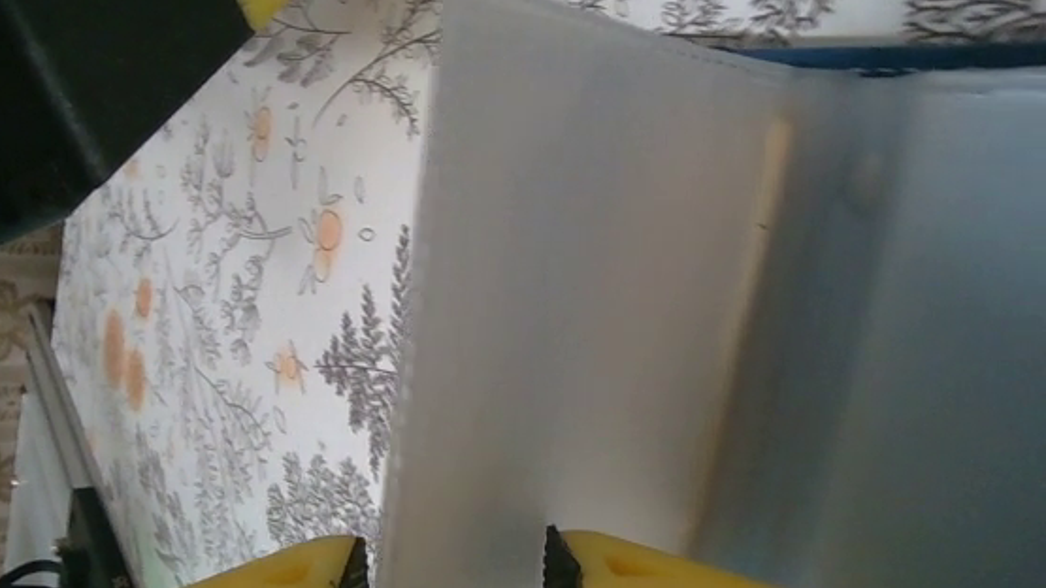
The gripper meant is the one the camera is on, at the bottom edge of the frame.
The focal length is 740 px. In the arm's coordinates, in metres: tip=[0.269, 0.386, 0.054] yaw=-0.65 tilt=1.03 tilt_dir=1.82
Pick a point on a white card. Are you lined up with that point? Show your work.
White card: at (594, 268)
Going straight down, the gripper lands at: (457, 566)
Offset right in the image ≈ 0.019 m
Offset up in the image ≈ 0.037 m
Image right, in the arm's axes = (cos(yaw), sin(yaw)) = (cos(-0.65), sin(-0.65)) = (0.796, -0.605)
Image up, in the arm's axes = (-sin(yaw), cos(yaw)) = (0.605, 0.796)
Move = offset right × image right + offset up × image up = 0.019 × (0.796, -0.605) + 0.037 × (0.605, 0.796) = (0.038, 0.018) m
Goal = tip + move = (0.269, 0.386) + (0.038, 0.018) = (0.307, 0.404) m
Distance to move = √(0.038² + 0.018²) = 0.042 m
Lined up (within 0.02 m)? 0.042 ≥ 0.02, so no
